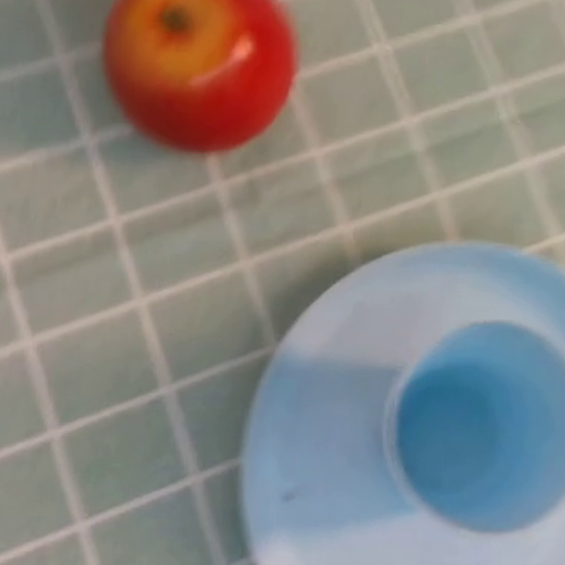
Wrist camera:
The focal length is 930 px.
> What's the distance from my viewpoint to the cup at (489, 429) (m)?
That's 0.435 m.
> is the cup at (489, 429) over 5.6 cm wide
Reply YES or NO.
YES
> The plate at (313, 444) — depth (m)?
0.433 m.
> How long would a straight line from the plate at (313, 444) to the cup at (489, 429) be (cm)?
About 8.1 cm, straight-line.
